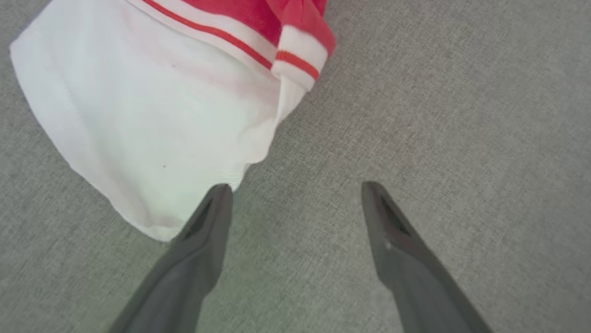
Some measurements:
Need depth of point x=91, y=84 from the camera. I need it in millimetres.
145
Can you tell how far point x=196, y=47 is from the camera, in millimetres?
149
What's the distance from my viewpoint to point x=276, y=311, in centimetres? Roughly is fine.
15
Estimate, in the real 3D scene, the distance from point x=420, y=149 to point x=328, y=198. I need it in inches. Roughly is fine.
2
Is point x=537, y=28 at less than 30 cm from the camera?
Yes
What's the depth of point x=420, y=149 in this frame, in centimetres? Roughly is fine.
16
